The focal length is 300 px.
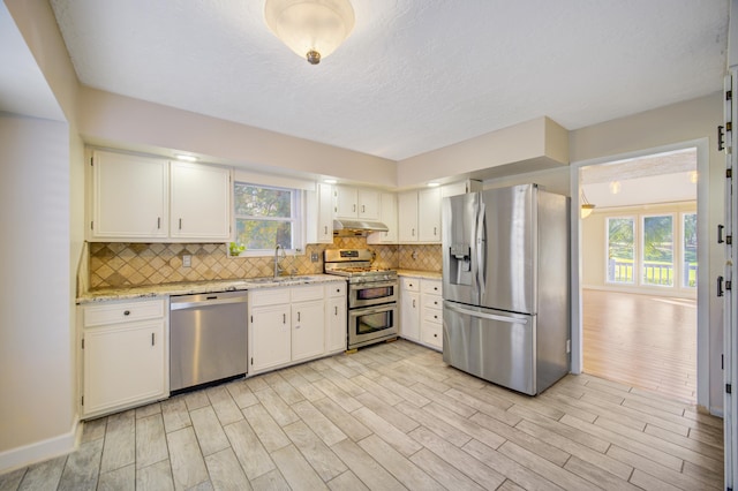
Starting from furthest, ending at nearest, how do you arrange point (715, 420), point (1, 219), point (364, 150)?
point (364, 150), point (715, 420), point (1, 219)

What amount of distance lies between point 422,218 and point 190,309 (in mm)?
3059

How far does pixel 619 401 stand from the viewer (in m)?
2.64

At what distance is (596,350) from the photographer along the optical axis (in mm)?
3869

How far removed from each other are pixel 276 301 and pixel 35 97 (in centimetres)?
229

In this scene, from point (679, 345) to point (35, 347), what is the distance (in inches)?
261

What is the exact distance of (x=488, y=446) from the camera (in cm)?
207

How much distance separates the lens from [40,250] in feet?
6.49

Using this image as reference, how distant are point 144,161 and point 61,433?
2.15 meters

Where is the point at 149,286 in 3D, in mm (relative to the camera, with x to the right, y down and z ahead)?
(-2133, 398, 2949)

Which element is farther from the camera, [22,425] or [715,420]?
[715,420]

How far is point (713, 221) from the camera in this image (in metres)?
2.47

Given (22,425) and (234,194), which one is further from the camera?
(234,194)

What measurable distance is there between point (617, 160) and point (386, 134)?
7.54 feet

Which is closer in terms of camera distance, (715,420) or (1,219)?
(1,219)

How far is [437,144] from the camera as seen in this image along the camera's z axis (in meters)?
3.66

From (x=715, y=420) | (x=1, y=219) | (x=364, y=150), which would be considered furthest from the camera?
(x=364, y=150)

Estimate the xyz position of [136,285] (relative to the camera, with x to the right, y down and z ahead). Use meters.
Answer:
(-2.25, 0.39, 2.94)

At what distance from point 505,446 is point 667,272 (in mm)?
8887

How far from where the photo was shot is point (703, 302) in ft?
8.26

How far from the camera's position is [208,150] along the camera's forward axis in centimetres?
284

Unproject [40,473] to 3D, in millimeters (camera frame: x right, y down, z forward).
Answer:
(-1997, 1386, 1849)

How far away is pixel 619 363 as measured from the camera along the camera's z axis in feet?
11.3
